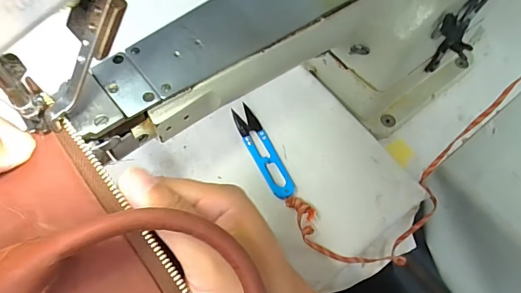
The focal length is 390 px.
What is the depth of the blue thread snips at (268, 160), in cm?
35.1
